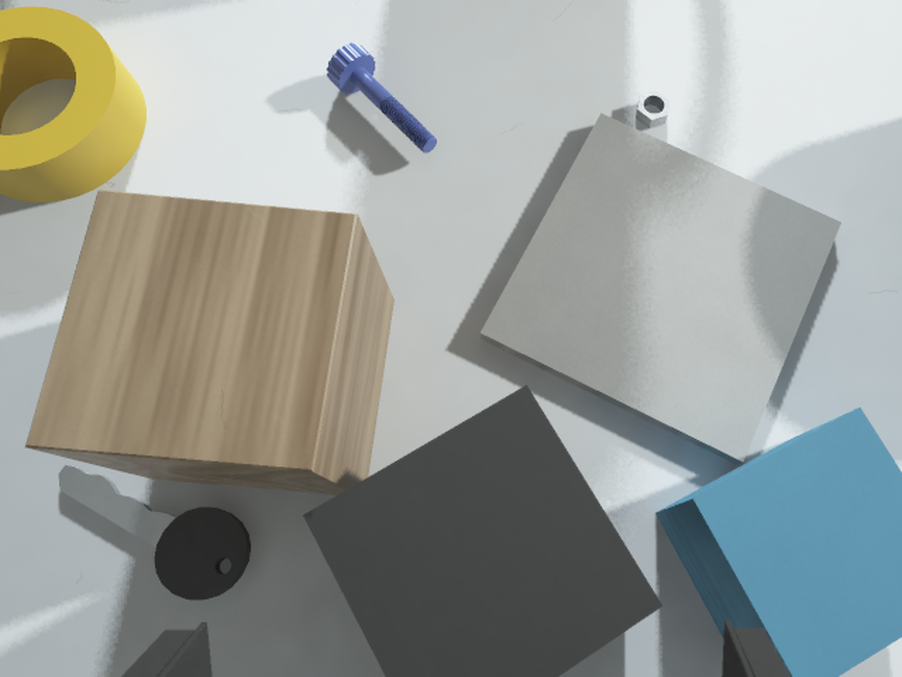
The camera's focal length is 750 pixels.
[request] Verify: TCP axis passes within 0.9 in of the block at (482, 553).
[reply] Yes
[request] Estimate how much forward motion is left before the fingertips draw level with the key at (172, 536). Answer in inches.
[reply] 3.7 in.
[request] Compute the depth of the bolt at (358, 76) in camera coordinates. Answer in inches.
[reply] Around 9.0 in.
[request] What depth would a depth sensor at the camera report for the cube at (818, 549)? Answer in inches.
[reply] Looks like 6.3 in.
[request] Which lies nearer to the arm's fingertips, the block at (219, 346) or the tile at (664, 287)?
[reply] The block — that one's closer.
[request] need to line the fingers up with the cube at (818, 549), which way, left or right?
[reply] Right!
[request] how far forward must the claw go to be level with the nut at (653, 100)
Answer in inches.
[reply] 6.4 in more.
